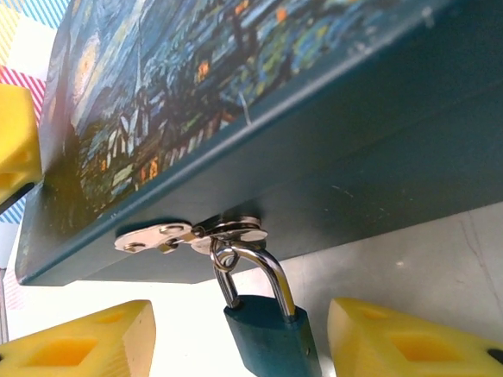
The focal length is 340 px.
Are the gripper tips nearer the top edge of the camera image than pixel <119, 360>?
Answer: Yes.
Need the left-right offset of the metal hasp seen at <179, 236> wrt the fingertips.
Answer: 1.3 centimetres to the left.
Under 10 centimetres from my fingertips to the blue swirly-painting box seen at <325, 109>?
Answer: Yes.
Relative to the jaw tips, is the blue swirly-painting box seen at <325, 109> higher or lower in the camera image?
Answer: Higher.
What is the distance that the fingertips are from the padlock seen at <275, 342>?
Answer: Approximately 1.2 centimetres.
